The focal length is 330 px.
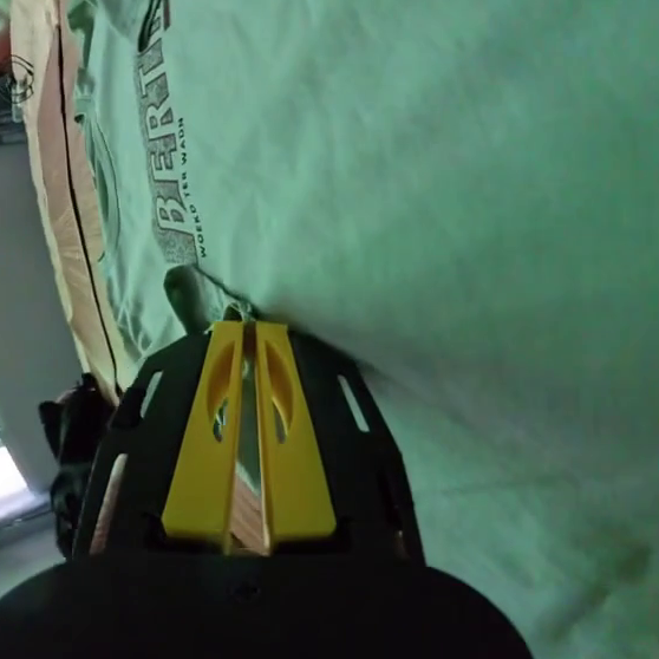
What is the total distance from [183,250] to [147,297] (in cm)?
10.5

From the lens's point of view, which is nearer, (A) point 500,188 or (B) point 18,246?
(A) point 500,188

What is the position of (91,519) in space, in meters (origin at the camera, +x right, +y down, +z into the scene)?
(-0.047, 0.041, 0.050)

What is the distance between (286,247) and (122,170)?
0.22m

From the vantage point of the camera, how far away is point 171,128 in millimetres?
169

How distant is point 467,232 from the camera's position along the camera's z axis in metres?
0.09

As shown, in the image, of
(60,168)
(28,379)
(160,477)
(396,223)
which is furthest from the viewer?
(28,379)

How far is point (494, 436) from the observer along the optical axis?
0.323 ft

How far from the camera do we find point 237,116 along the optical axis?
5.11 inches

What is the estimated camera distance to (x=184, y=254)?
0.684ft

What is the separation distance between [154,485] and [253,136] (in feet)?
0.45

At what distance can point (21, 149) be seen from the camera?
1169 mm

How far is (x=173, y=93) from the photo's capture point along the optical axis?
15.5 centimetres

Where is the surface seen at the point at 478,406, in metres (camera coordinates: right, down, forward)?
(0.048, 0.024, 0.100)

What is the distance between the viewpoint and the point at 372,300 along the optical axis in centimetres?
11.8

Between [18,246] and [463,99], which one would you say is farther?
[18,246]

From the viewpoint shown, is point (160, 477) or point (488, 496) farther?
point (488, 496)

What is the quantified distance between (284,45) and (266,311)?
4.72 inches

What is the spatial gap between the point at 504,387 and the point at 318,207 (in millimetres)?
88

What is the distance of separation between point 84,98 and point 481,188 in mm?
420

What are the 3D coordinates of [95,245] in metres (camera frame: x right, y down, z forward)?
(-0.347, -0.132, 0.407)

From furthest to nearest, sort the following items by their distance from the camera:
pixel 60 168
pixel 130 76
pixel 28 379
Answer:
pixel 28 379 > pixel 60 168 > pixel 130 76

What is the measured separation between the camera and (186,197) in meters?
0.18
